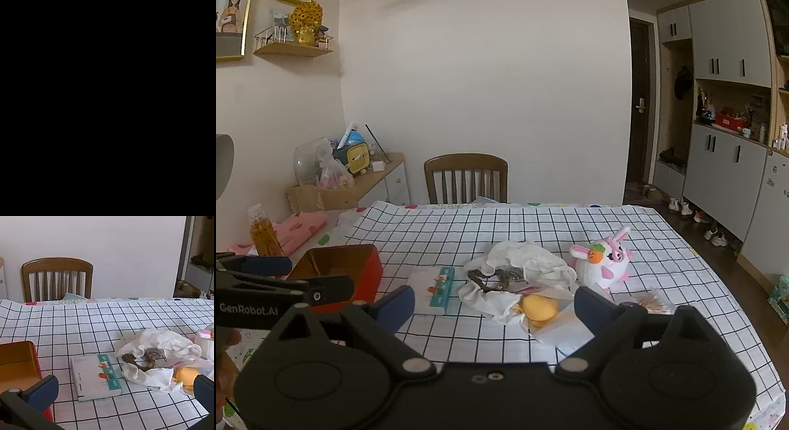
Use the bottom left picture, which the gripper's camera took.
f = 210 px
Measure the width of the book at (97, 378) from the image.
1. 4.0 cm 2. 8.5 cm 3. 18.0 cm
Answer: 2
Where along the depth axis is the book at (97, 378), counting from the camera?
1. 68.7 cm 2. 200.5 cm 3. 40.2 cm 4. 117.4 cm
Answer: 3
